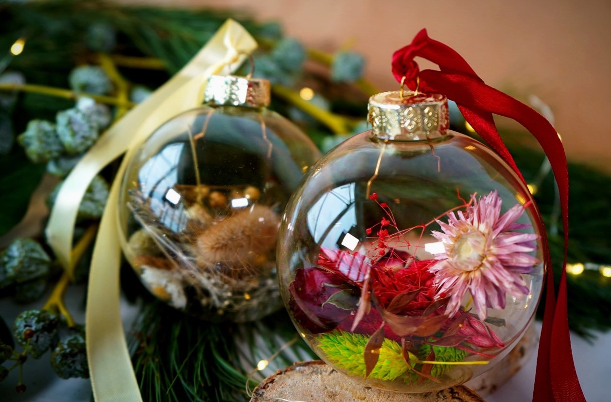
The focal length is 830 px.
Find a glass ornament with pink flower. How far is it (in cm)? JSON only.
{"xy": [411, 252], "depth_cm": 26.3}
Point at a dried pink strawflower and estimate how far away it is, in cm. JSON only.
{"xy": [484, 255], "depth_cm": 24.2}
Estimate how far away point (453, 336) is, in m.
0.248
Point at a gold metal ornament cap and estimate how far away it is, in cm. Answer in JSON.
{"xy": [408, 115], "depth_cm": 25.6}
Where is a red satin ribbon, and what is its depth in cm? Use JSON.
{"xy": [480, 121], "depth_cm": 27.6}
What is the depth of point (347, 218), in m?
0.256
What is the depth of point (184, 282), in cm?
30.9
